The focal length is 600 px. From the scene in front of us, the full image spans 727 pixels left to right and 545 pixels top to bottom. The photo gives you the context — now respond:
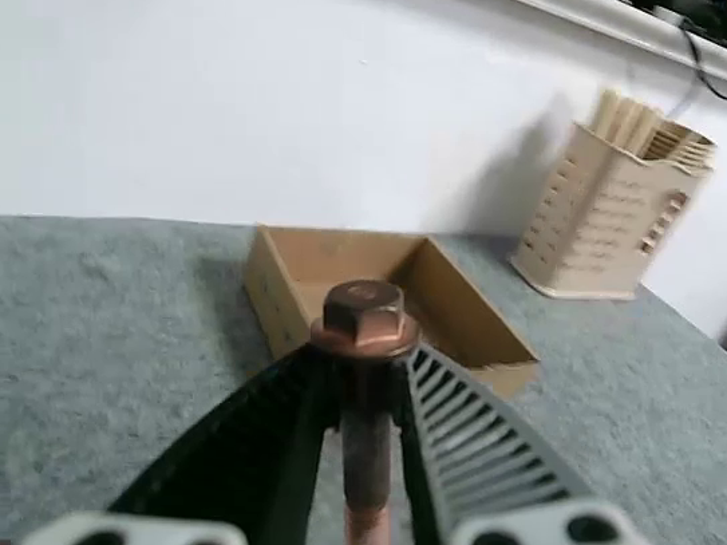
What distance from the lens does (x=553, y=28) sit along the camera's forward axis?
0.587m

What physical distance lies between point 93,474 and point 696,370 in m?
0.555

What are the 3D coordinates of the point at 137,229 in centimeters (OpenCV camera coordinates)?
(-18.0, -3.4, 48.8)

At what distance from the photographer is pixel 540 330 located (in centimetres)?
57.1

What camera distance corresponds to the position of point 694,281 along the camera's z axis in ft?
3.292

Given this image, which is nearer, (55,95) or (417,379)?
(417,379)

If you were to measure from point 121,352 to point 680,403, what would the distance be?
1.524 ft

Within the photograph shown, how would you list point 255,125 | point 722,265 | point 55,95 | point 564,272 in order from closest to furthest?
1. point 55,95
2. point 255,125
3. point 564,272
4. point 722,265

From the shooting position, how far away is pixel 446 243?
2.208ft

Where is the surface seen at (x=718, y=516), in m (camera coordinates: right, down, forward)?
(0.249, 0.171, 0.422)

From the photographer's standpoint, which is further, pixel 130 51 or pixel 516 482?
pixel 130 51

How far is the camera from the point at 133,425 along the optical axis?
33.1 cm

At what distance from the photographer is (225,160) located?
50.7 centimetres

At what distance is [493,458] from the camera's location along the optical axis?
0.299 ft

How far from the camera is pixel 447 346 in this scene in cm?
49.3

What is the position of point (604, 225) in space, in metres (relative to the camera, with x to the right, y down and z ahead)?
(0.248, -0.048, 0.612)

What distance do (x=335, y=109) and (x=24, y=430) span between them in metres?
0.342

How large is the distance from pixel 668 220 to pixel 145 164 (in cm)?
52.9

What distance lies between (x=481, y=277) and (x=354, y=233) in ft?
0.610

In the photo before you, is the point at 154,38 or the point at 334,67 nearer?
the point at 154,38

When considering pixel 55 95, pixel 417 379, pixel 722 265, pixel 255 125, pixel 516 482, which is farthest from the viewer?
pixel 722 265

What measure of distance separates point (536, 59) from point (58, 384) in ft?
1.674

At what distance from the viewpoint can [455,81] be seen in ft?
1.870
